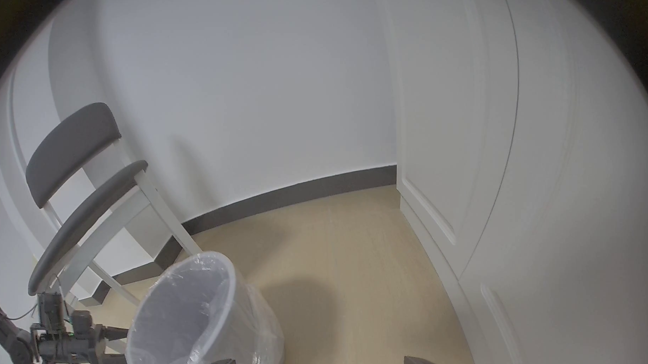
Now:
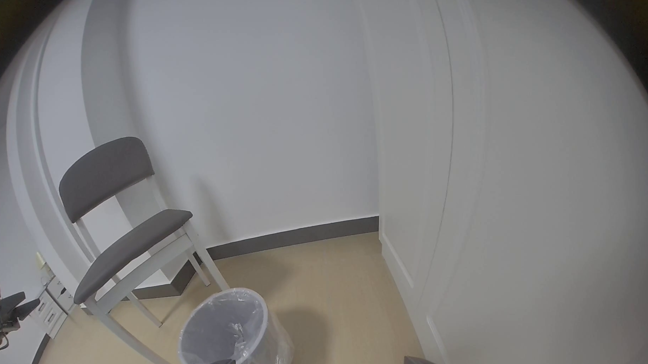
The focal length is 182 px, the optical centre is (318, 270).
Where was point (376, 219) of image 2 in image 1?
[392, 169]
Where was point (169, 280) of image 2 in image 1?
[152, 258]
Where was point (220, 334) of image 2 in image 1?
[190, 318]
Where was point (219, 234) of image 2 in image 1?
[205, 199]
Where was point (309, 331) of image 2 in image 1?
[311, 308]
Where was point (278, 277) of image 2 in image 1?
[273, 242]
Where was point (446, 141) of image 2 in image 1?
out of view
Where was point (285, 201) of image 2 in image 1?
[277, 151]
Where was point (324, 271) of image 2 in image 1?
[329, 232]
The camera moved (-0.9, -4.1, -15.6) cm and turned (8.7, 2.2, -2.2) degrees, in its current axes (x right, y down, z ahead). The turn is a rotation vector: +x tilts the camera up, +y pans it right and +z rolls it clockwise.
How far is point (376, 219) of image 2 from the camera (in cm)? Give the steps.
In image 1: (392, 169)
Lens distortion: too large to triangulate
Estimated depth: about 92.2 cm
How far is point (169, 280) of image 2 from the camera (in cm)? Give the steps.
In image 1: (152, 258)
Lens distortion: too large to triangulate
Estimated depth: about 79.2 cm
